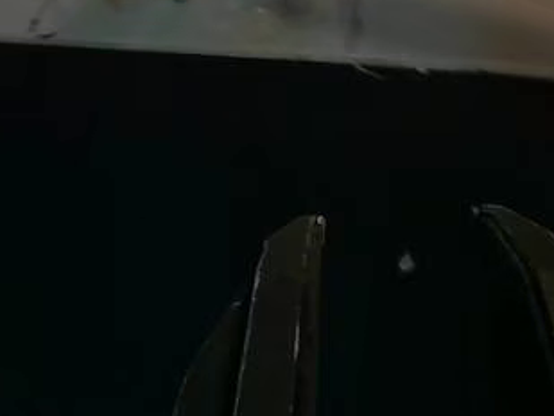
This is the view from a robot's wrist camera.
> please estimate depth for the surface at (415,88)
~108.3 cm.
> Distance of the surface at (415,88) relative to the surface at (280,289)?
~103.5 cm.
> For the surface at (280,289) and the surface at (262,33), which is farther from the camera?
The surface at (262,33).
